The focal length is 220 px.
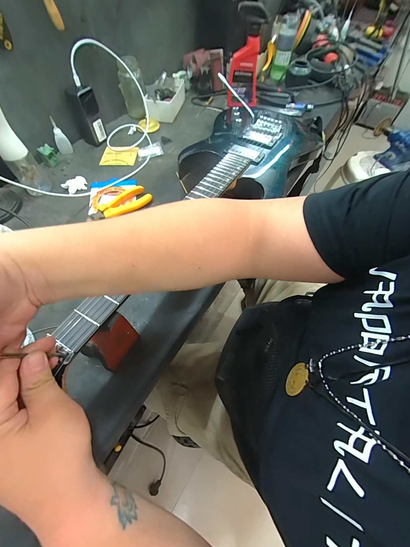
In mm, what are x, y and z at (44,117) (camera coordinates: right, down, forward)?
(-406, -396, 556)

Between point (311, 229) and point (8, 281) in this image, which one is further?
point (311, 229)

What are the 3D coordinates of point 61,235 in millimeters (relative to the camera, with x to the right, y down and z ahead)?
(-114, -30, 175)

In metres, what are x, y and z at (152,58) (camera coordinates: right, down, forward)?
(-0.183, -0.744, 0.761)

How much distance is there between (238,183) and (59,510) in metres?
0.512

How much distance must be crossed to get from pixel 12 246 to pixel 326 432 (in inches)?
11.44

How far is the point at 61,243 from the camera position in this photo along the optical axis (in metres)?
0.172

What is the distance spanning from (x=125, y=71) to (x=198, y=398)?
90.2 centimetres

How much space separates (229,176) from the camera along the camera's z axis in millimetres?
455

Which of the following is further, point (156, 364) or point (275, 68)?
point (275, 68)

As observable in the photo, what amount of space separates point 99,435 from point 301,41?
1.531 metres

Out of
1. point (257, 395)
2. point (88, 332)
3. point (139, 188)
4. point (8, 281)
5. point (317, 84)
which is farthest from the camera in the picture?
point (317, 84)

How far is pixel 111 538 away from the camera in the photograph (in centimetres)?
17.8

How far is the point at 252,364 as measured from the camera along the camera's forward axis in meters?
0.351

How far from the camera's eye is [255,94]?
0.767 metres

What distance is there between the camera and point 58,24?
0.491m

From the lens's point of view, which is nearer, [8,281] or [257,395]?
[8,281]

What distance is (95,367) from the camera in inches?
13.53

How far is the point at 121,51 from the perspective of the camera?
2.154ft

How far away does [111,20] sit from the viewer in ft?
1.992

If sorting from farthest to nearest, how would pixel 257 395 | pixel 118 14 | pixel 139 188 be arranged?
1. pixel 118 14
2. pixel 139 188
3. pixel 257 395

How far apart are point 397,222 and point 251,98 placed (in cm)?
79.6

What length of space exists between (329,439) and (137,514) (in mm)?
189
